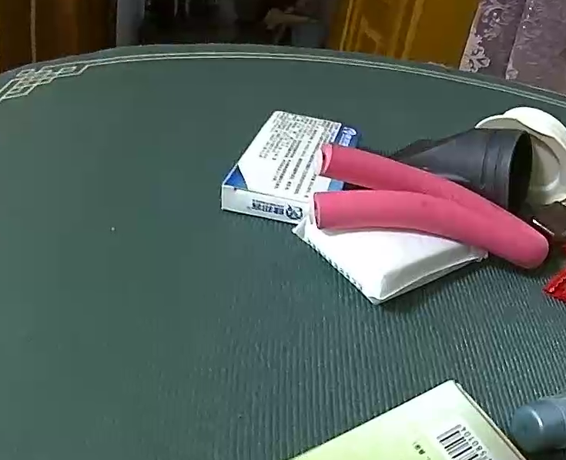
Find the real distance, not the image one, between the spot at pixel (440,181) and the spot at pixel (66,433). around 0.175 m
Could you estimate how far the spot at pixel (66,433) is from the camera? around 0.129 m
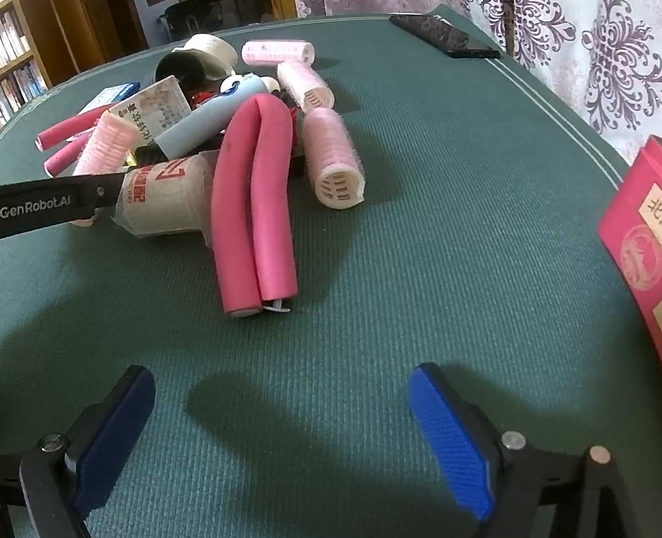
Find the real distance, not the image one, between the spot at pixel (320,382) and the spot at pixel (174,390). around 0.054 m
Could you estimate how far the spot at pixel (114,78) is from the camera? around 0.351 m
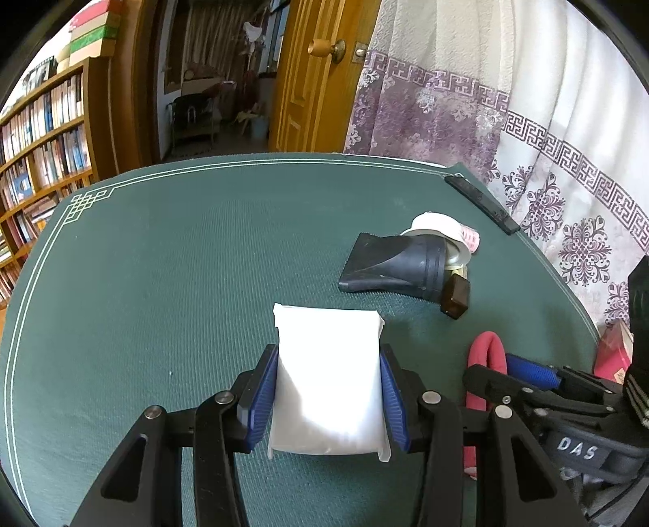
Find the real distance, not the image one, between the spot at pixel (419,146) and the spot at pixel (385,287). around 0.471 m
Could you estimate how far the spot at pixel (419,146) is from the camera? around 0.485 m
